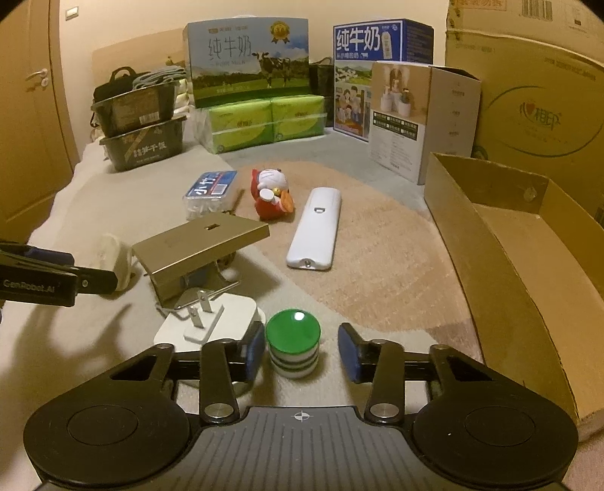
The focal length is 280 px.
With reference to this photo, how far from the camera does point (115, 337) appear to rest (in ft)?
0.590

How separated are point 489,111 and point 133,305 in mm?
539

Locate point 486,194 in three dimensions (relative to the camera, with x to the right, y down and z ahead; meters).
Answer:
(0.255, -0.093, 0.322)

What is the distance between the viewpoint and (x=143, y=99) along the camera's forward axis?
0.437 metres

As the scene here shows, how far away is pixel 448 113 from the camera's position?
0.326 meters

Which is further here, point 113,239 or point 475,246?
point 113,239

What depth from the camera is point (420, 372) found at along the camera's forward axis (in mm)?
84

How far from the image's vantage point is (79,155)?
1.207 metres

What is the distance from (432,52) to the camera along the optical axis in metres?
0.389

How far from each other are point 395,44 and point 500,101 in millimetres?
212

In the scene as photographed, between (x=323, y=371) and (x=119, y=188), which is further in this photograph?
(x=119, y=188)

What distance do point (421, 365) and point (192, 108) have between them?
64.5 cm

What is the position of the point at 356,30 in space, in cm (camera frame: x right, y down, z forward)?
(11.5, -48.2, 43.3)

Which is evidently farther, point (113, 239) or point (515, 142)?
point (515, 142)

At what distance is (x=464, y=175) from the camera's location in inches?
12.31

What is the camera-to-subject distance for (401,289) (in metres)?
0.218

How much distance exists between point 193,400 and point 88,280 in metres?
0.106

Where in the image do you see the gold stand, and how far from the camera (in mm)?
[204,241], 183 mm
